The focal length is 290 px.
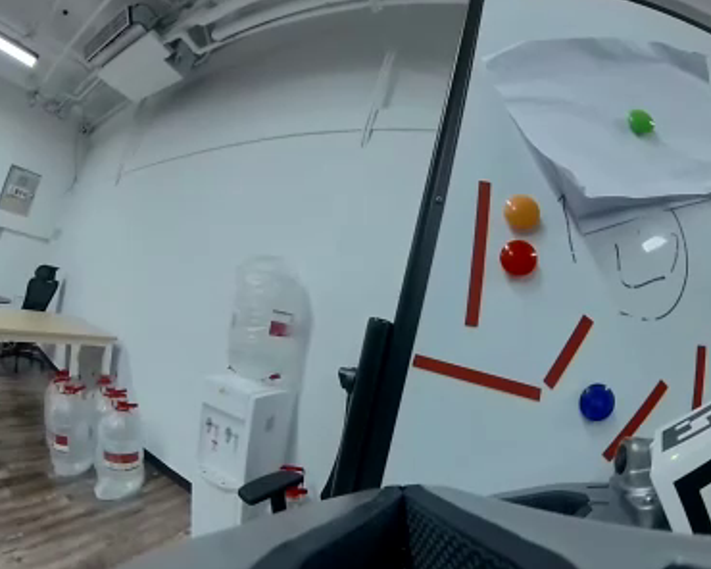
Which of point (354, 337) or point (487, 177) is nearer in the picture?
point (487, 177)

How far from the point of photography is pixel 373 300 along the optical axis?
3.903 ft

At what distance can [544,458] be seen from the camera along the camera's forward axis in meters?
0.168

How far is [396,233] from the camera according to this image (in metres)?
1.227

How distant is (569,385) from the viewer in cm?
17.7

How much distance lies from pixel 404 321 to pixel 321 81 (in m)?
1.985

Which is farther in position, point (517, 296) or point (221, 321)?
point (221, 321)

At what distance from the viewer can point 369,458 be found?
215 millimetres

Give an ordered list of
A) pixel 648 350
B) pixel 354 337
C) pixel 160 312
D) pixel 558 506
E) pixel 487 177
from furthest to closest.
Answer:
pixel 160 312
pixel 354 337
pixel 487 177
pixel 648 350
pixel 558 506

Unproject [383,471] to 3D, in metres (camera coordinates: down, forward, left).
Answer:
(0.157, 0.210, -0.020)

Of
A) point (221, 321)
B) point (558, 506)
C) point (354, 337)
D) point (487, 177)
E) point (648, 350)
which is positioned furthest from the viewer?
point (221, 321)

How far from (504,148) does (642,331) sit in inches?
7.87

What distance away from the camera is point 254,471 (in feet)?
3.223

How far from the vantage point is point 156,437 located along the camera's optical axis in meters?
1.562

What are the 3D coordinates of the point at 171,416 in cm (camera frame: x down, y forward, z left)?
(74.5, 153.0, 114.5)

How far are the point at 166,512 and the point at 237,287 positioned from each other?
51.44 inches

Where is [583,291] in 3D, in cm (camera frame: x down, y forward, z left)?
(-0.2, 19.0, -17.9)

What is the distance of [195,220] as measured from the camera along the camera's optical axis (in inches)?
71.08

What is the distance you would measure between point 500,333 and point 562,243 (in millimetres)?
93

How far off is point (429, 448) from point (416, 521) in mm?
141

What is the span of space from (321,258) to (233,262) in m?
0.548

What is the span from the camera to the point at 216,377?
3.558ft

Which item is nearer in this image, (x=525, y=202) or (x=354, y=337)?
(x=525, y=202)
